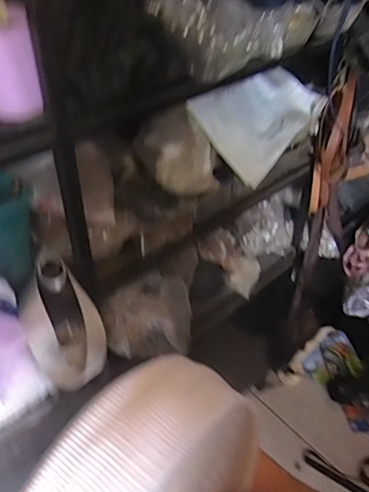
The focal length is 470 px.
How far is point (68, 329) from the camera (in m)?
0.647
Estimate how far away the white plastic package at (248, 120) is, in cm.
80.3
